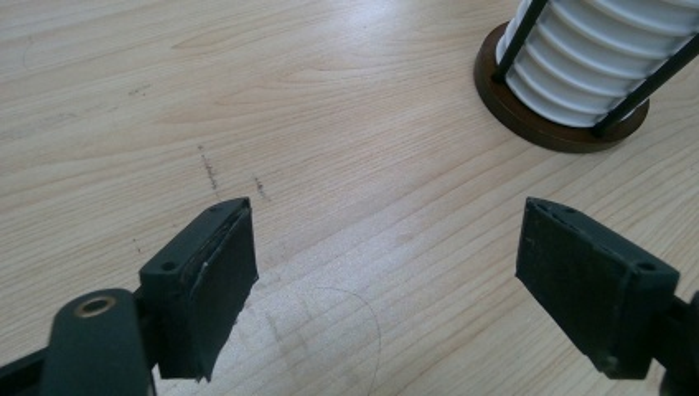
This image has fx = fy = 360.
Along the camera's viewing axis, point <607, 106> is eight inches out.
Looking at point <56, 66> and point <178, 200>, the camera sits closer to point <178, 200>.
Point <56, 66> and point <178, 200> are five inches apart.
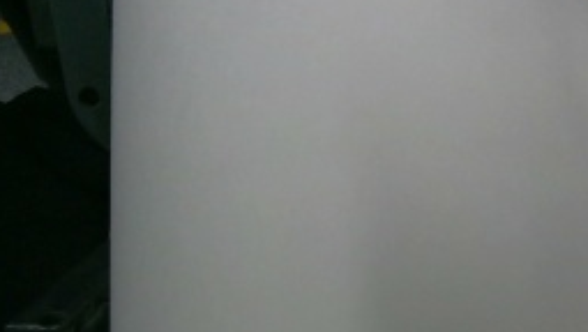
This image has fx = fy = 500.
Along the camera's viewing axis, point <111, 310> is three inches out.
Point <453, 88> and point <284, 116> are one inch apart.
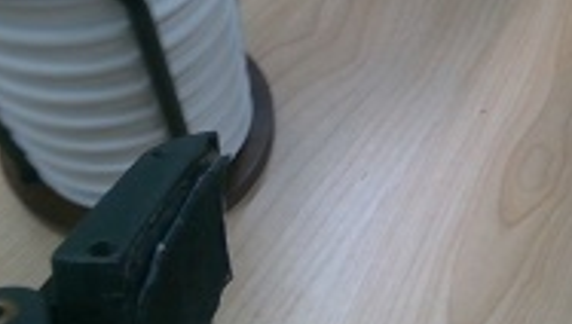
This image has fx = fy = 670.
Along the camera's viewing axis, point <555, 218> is ten inches out.
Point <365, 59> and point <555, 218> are four inches apart.
